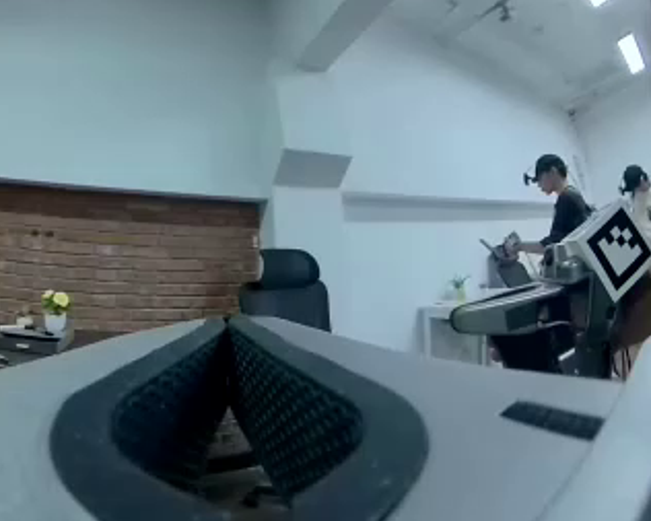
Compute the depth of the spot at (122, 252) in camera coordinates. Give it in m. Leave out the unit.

1.235

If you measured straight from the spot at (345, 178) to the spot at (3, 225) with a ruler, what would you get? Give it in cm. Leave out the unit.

176.6

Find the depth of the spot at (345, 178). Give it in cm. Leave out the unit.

173.6

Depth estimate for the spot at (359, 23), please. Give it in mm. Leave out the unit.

1221

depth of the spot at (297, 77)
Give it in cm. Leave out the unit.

142.2

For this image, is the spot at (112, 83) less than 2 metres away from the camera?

Yes

